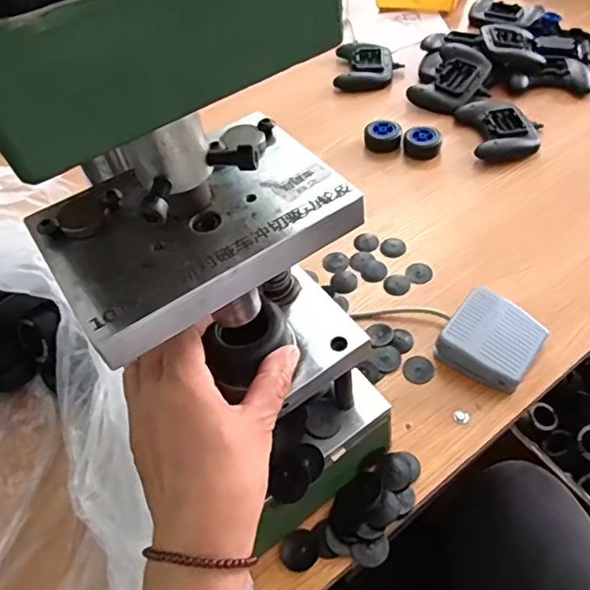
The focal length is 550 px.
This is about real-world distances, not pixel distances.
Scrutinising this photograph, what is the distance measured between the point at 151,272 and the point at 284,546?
28.5 cm

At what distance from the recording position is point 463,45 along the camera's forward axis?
0.86 metres

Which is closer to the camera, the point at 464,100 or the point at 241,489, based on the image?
the point at 241,489

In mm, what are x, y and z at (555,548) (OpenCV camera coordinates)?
(256, 248, 523)

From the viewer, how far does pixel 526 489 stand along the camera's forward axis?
562 mm

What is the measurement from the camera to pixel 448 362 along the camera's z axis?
522 millimetres

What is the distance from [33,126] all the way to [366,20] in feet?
3.43

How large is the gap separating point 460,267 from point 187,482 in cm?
44.6

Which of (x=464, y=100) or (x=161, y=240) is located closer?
(x=161, y=240)

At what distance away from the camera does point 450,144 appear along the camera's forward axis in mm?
762

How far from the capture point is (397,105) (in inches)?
33.78

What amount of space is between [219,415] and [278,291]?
13.3 centimetres

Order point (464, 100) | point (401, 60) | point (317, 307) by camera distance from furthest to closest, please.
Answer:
point (401, 60)
point (464, 100)
point (317, 307)

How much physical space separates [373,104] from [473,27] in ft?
1.04

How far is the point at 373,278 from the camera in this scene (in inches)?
24.28

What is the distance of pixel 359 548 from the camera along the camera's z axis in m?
0.43

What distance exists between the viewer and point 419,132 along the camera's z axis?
75.0 centimetres

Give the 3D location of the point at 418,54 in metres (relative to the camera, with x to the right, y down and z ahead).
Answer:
(0.216, -0.417, 0.918)

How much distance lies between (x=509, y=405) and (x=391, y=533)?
16.2 centimetres

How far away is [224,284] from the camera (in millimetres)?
245

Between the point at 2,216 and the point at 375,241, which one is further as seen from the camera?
the point at 375,241

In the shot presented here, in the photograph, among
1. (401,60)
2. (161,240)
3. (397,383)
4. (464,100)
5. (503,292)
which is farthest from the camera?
(401,60)

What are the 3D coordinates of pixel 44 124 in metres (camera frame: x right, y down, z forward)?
(-0.068, -0.047, 0.155)
